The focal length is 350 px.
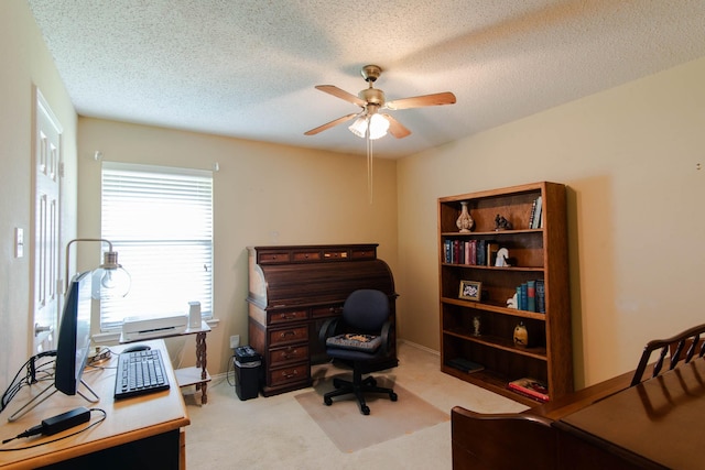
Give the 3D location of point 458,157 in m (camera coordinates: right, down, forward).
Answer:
(1.19, -0.86, 3.88)

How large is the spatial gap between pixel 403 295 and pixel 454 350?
3.57 ft

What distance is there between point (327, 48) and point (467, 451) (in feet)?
6.93

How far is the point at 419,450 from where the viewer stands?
2.28 metres

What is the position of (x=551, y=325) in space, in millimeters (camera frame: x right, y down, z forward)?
(1566, 712, 2734)

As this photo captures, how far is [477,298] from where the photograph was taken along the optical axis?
3.41 metres

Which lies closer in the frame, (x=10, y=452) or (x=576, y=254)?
(x=10, y=452)

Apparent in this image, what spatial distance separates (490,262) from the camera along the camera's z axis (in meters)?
3.31

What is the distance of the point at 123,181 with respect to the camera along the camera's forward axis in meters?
3.18

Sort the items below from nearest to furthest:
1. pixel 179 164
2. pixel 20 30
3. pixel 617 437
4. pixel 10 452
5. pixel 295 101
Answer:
pixel 617 437, pixel 10 452, pixel 20 30, pixel 295 101, pixel 179 164

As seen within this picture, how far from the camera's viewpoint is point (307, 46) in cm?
199

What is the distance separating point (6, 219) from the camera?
4.37 feet

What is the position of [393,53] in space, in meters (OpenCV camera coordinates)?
(0.25, -1.08, 2.07)

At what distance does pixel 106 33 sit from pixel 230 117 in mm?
1249

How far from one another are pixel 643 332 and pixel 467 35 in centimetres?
239

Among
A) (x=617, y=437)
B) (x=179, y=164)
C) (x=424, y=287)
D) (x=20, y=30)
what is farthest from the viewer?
(x=424, y=287)

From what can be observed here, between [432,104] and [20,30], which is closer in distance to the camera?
[20,30]

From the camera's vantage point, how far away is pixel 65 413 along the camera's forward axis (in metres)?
1.20

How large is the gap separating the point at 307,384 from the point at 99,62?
2962mm

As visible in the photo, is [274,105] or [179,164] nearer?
[274,105]

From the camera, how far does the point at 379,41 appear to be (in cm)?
194

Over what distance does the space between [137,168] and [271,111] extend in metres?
1.39

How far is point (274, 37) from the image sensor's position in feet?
6.28
